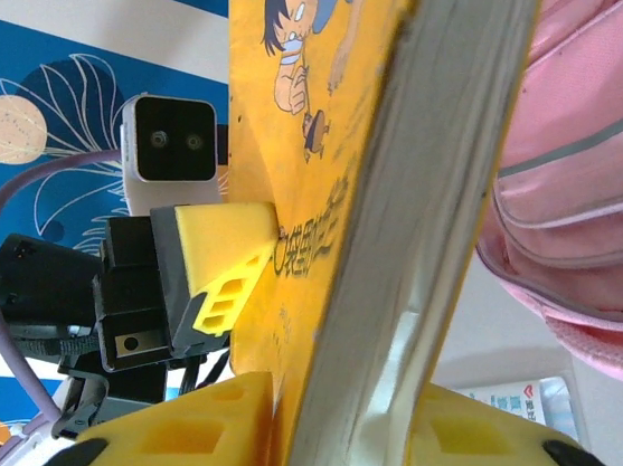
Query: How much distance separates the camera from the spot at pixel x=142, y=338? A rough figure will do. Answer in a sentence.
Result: The distance between the lens and the spot at pixel x=142, y=338 is 20 centimetres.
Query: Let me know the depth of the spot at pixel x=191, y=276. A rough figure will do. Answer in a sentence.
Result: Relative to the camera, the spot at pixel x=191, y=276 sits at a depth of 15 centimetres.
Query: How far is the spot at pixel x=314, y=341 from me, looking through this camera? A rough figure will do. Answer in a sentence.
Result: By my estimate, the spot at pixel x=314, y=341 is 6 centimetres from the camera.
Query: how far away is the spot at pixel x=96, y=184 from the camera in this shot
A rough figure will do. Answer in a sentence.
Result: The estimated depth of the spot at pixel x=96, y=184 from the camera is 67 centimetres.
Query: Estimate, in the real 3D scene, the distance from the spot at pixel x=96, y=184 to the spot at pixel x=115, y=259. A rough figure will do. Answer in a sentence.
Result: Measured point to point, the spot at pixel x=96, y=184 and the spot at pixel x=115, y=259 are 54 centimetres apart.
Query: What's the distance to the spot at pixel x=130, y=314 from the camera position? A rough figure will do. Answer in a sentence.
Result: By my estimate, the spot at pixel x=130, y=314 is 20 centimetres from the camera.
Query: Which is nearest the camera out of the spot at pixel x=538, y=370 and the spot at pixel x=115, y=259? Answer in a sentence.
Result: Between the spot at pixel x=538, y=370 and the spot at pixel x=115, y=259, the lens is nearest to the spot at pixel x=115, y=259.
